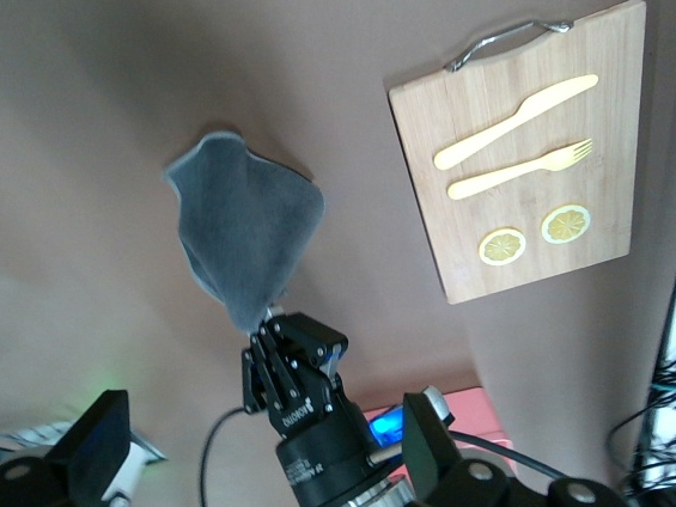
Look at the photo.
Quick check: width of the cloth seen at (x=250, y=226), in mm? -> Roughly 162 mm
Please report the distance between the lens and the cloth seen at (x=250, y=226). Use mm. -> Roughly 515 mm
